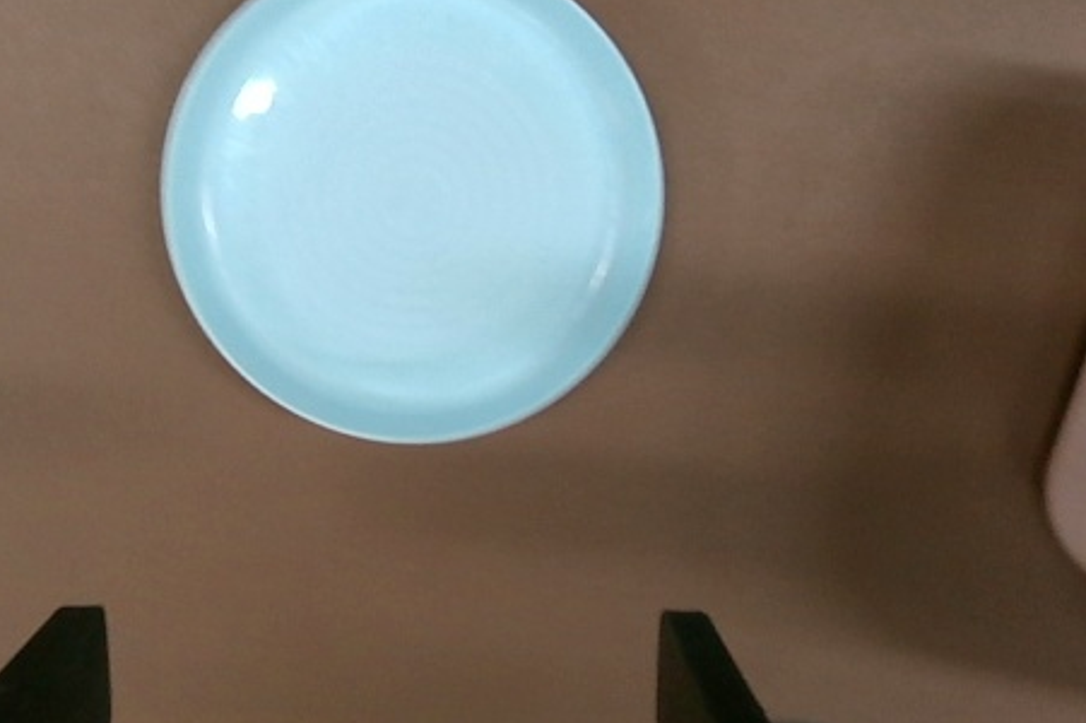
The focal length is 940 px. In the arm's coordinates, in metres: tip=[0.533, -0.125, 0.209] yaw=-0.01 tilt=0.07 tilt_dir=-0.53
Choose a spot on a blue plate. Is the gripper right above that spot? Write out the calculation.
Blue plate: pixel (412, 194)
Going straight down, the gripper lands at: (383, 403)
Offset right in the picture ≈ 0.014 m
Offset up in the picture ≈ 0.082 m
Picture right, in the arm's axes = (cos(yaw), sin(yaw)) = (cos(-0.01), sin(-0.01)) = (1.000, -0.010)
Picture up, in the arm's axes = (-sin(yaw), cos(yaw)) = (0.010, 1.000)
Move = offset right · picture right + offset up · picture up = 0.014 · (1.000, -0.010) + 0.082 · (0.010, 1.000) = (0.015, 0.082) m
New position = tip + move = (0.533, -0.125) + (0.015, 0.082) = (0.548, -0.043) m
Distance to move = √(0.015² + 0.082²) = 0.083 m
Lined up (within 0.02 m)? 0.083 ≥ 0.02, so no
